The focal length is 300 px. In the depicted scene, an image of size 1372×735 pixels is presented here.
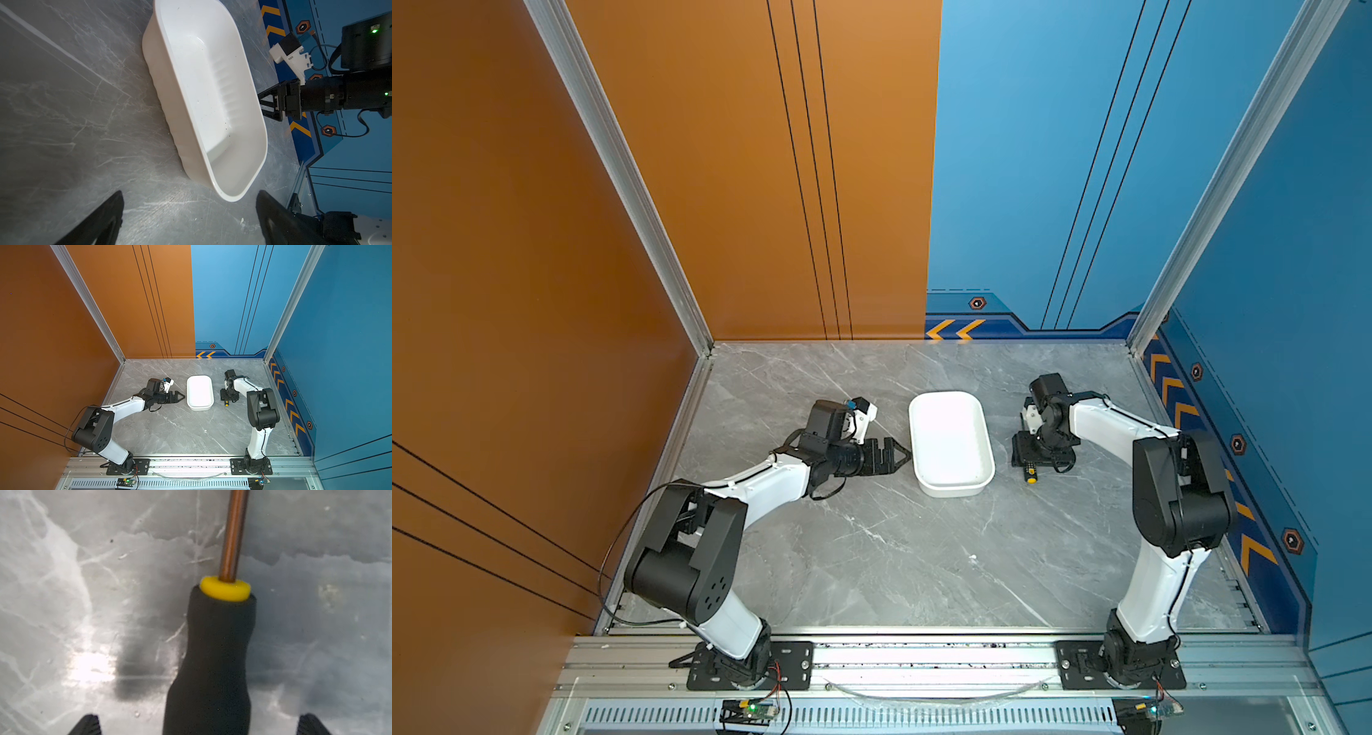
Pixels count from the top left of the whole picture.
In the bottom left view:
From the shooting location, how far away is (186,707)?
88 millimetres

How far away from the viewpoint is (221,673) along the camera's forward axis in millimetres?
87

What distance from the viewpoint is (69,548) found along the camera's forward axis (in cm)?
9.4

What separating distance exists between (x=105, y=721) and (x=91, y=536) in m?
0.065

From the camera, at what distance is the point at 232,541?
0.082m

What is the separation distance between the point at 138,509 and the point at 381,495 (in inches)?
2.70

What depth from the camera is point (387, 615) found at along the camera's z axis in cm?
9.1

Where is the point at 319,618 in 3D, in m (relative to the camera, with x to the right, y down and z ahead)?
(0.039, 0.001, 0.094)

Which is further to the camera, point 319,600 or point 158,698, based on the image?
point 158,698

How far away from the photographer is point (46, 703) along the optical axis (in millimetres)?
119

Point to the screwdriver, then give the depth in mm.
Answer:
(208,693), 87 mm

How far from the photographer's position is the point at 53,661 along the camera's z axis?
0.112 m

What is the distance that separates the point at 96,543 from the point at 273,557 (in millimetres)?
54

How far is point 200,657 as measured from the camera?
8.7 centimetres

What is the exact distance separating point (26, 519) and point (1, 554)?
0.015 m

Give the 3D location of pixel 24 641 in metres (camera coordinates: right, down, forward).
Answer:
(-0.059, 0.008, 0.109)

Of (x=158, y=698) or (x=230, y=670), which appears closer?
(x=230, y=670)
